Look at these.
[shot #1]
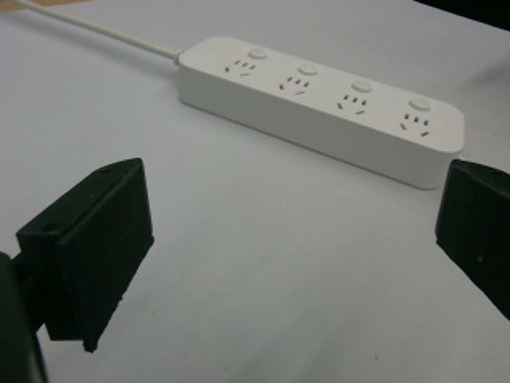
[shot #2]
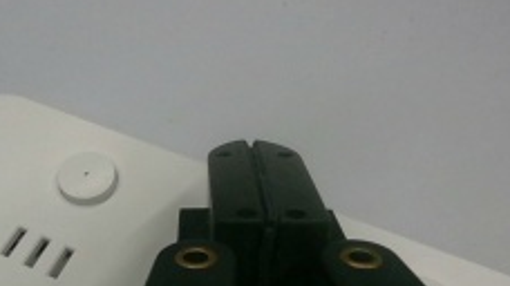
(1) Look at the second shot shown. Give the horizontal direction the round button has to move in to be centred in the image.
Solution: Right.
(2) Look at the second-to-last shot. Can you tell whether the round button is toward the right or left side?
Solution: Right.
